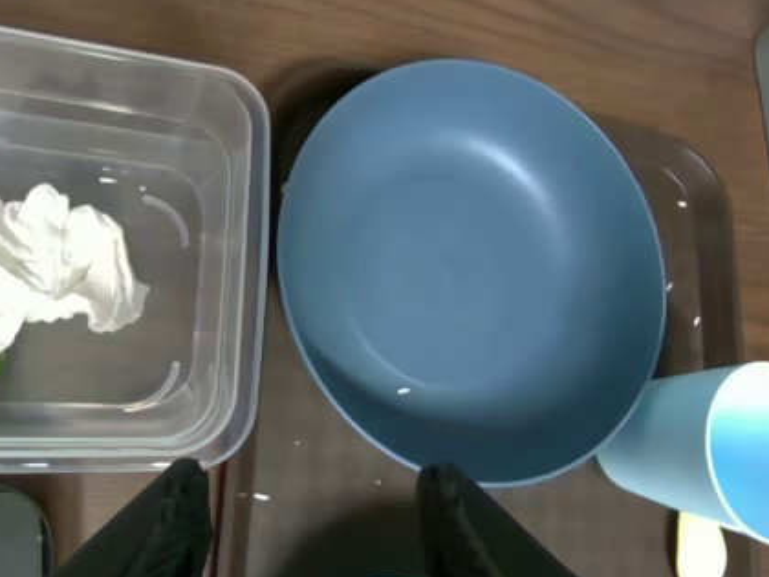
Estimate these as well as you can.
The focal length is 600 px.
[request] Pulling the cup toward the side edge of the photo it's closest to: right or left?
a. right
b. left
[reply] a. right
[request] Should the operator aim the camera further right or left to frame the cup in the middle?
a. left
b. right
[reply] b. right
